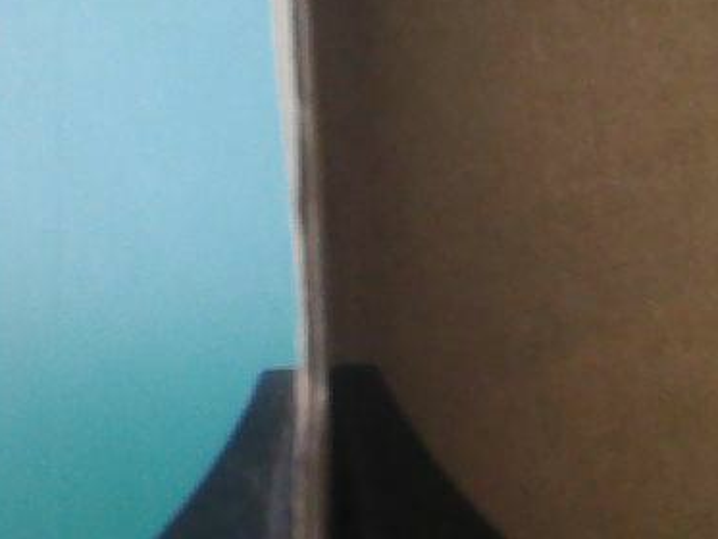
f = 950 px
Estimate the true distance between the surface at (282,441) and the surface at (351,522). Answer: ~1.2 centimetres
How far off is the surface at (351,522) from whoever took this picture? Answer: ~8.8 centimetres
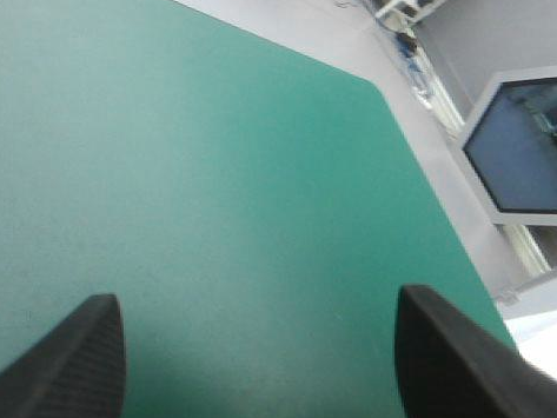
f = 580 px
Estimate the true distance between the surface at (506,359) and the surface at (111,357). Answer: ~6.9 centimetres
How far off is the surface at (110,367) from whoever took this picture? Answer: ~11.0 centimetres
